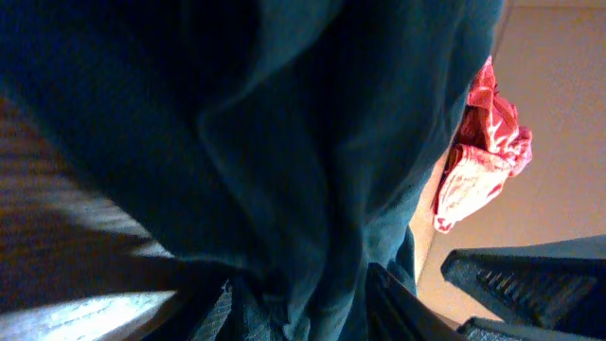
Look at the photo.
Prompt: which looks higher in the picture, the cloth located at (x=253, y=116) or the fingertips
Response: the cloth located at (x=253, y=116)

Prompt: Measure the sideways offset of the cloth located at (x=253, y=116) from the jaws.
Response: 0.011m left

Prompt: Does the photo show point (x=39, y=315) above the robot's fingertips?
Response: no

